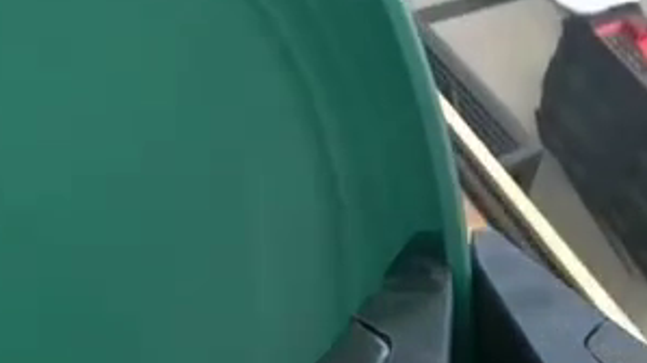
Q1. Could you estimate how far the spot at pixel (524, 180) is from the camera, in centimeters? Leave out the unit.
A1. 100.4

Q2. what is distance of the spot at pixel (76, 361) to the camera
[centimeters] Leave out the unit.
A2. 16.1

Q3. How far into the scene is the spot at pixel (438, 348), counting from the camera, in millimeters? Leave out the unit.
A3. 69

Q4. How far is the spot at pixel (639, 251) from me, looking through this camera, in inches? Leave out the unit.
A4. 56.2

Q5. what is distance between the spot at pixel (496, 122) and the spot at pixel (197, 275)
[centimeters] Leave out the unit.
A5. 93.6

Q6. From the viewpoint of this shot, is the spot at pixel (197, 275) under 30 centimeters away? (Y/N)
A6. Y

